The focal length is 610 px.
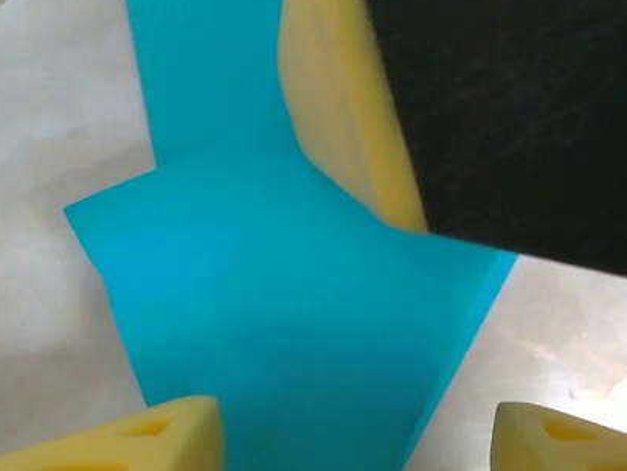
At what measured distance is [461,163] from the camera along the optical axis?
53 mm

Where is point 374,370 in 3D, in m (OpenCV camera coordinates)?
(0.012, 0.027, 0.122)

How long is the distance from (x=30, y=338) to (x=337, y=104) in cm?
8.2

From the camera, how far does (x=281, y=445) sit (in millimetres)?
119

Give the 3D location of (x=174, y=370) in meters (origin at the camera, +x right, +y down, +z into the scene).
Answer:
(-0.026, 0.025, 0.118)

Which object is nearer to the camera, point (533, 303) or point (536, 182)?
point (536, 182)

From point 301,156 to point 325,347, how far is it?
39mm

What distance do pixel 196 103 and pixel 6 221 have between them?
42mm

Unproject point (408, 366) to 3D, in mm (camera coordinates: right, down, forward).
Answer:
(19, 26, 122)

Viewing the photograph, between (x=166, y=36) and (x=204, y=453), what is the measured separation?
0.271ft

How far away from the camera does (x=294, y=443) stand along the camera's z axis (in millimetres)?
119

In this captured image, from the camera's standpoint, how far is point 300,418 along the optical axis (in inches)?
4.72

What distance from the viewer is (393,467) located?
0.392 ft

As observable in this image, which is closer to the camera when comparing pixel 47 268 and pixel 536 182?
pixel 536 182

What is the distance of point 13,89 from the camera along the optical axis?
0.122m

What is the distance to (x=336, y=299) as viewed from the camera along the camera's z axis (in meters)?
0.123

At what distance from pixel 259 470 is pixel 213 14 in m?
0.092

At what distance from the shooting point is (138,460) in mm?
74

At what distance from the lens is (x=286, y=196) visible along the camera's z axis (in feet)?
0.407
